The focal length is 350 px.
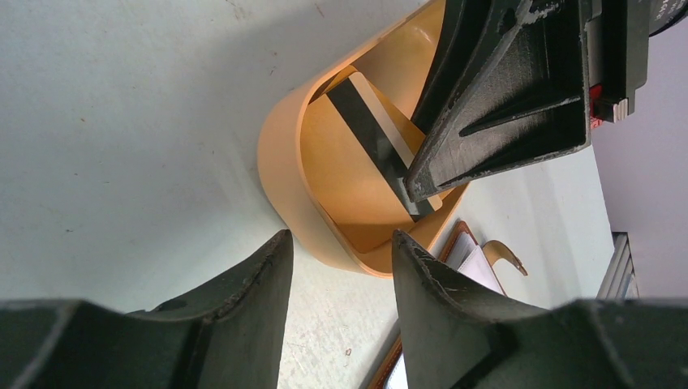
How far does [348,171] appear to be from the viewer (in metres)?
0.171

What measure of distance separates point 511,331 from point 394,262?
3.63 inches

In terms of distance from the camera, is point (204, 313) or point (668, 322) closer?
point (668, 322)

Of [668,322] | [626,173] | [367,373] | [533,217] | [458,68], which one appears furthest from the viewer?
[626,173]

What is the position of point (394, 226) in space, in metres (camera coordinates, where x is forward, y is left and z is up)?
(0.189, -0.027, -0.017)

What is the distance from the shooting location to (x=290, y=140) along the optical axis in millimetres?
136

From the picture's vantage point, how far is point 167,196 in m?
0.142

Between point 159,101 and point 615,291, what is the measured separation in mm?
674

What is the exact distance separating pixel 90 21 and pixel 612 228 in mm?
776

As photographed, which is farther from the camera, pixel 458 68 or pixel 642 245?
pixel 642 245

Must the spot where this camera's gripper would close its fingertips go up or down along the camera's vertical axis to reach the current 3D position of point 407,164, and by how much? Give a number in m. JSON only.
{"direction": "up", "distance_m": 0.033}

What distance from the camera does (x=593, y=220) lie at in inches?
19.84

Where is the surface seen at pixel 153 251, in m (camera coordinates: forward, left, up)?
(0.138, 0.076, -0.022)

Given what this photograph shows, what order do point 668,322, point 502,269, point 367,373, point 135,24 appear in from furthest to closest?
point 502,269 → point 367,373 → point 135,24 → point 668,322

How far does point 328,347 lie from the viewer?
0.622ft

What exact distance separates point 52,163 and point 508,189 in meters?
0.338

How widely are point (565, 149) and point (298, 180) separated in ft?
0.383

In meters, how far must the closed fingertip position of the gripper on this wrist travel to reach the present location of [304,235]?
0.021

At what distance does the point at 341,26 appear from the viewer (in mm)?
211

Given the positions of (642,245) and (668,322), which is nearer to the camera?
(668,322)

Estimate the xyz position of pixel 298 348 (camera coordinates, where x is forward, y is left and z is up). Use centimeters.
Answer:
(17.8, 2.4, -7.8)

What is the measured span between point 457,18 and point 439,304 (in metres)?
0.139

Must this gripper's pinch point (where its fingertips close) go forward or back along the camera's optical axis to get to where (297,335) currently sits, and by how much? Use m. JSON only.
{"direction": "forward", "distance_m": 0.028}

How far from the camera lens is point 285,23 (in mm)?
185

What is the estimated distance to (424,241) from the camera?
0.194m

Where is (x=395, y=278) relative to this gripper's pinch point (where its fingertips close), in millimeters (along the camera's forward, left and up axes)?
(-15, -21, -14)

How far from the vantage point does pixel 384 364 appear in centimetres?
21.2
